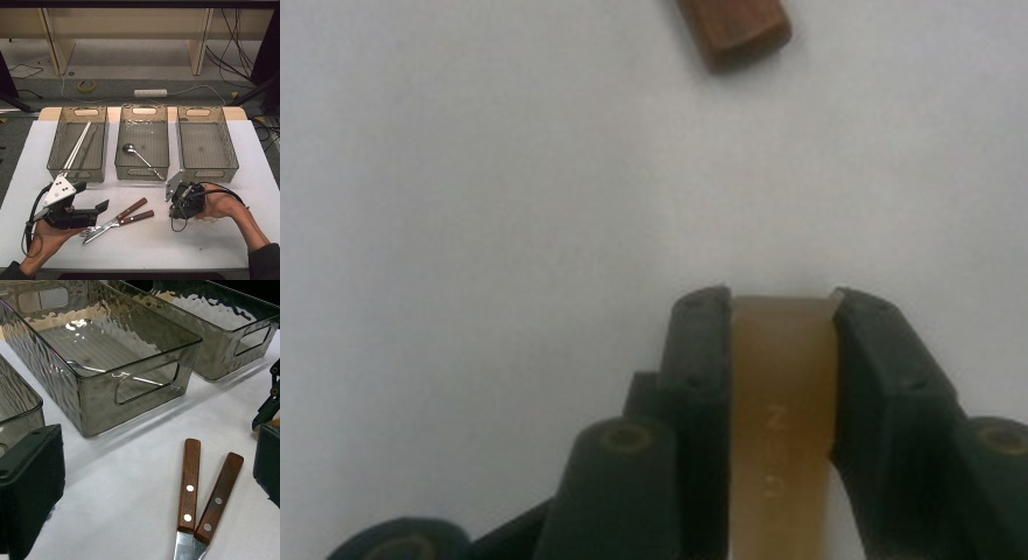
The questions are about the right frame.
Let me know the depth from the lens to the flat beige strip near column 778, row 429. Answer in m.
It's about 0.083 metres away.
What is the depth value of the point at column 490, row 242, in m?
That's 0.119 metres.
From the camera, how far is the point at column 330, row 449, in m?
I'd estimate 0.118 metres.
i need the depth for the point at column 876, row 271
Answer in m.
I'd estimate 0.112 metres.
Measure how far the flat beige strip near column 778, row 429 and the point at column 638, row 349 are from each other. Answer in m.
Best guess: 0.038 metres.
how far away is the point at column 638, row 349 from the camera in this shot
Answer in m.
Estimated at 0.115 metres.
